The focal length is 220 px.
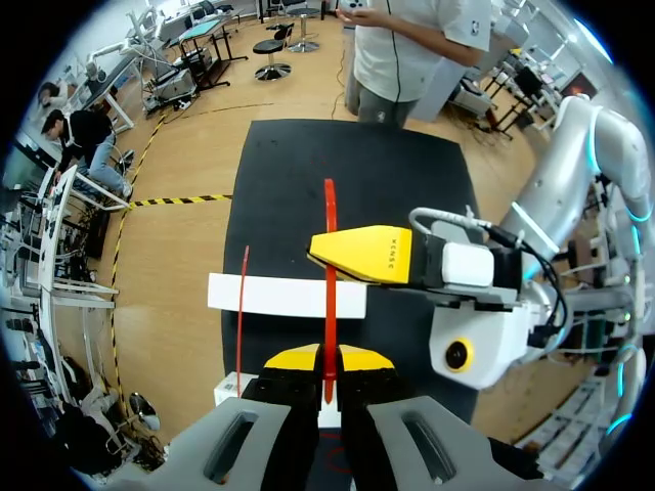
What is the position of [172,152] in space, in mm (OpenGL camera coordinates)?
(-1358, 851, -1321)

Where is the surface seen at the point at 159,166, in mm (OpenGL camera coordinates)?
(-1471, 738, -1290)

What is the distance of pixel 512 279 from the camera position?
12.9 cm

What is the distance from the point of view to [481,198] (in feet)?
4.853

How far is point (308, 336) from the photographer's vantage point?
1.446ft

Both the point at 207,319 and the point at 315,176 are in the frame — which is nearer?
the point at 315,176

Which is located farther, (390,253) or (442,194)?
(442,194)

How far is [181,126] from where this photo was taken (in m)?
1.381

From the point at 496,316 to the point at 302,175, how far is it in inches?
19.71

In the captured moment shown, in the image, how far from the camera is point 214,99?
146.0cm

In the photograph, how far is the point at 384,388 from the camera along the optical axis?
0.066m

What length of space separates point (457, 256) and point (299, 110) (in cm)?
182.0

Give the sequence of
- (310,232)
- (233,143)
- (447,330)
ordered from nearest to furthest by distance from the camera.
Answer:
1. (447,330)
2. (310,232)
3. (233,143)

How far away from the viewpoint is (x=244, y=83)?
1521 millimetres

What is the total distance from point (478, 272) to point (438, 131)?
80.84 inches

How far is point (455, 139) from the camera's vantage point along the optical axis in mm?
1583

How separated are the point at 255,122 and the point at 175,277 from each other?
3.779ft

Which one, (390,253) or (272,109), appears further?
(272,109)

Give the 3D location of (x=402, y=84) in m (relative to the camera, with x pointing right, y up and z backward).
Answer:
(0.228, 0.549, -0.520)

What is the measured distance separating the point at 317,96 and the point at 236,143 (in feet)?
2.651

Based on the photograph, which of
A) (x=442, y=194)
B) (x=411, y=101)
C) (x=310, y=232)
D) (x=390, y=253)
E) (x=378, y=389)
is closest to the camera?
(x=378, y=389)

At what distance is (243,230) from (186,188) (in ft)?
4.075

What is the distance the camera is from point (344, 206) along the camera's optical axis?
1.654ft
